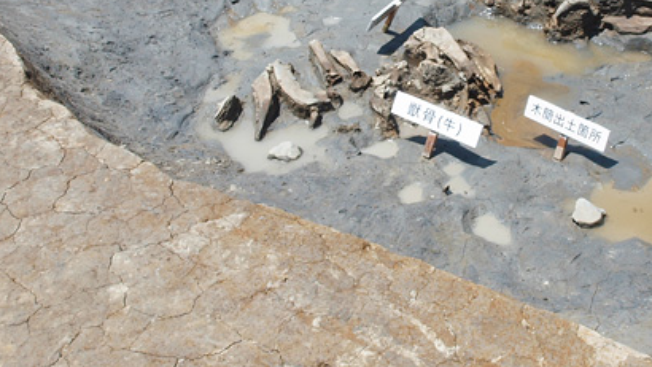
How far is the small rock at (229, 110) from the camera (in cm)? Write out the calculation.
Endpoints: (237, 96), (217, 129)
True size ~ 19.8 cm
Apparent size = sqrt((237 - 217)**2 + (129 - 96)**2) = 39 px
Focal length ~ 840 px
Distance from the camera = focal length * true size / apparent size = 840 * 19.8 / 39 = 426.5 cm
